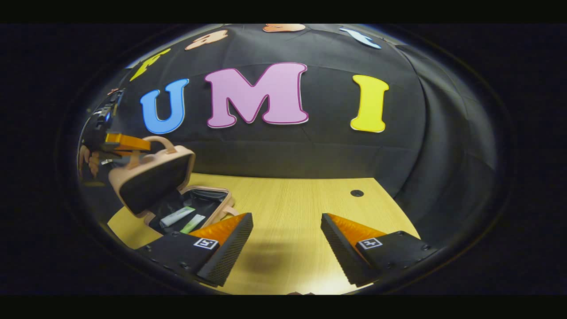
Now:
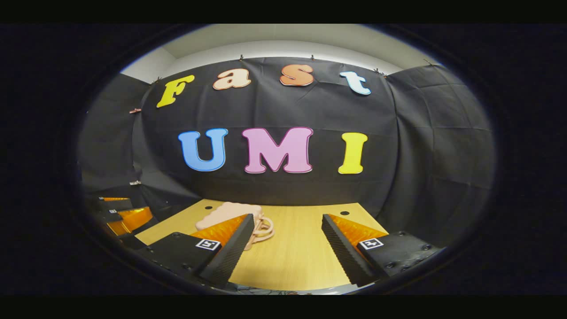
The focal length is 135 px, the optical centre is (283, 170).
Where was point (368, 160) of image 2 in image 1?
[391, 117]
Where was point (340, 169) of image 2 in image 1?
[354, 123]
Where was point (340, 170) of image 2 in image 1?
[353, 124]
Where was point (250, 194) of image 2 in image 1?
[219, 161]
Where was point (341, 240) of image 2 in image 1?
on the gripper
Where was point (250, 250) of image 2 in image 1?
hidden
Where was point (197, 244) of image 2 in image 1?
on the gripper
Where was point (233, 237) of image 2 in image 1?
on the gripper
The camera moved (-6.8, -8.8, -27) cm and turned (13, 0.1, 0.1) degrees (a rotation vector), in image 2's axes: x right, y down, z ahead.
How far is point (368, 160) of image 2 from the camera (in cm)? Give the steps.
In image 1: (391, 117)
Lens distortion: too large to triangulate
Estimated depth ~ 68.0 cm
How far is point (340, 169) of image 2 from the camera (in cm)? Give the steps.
In image 1: (354, 123)
Lens distortion: too large to triangulate
Estimated depth ~ 70.2 cm
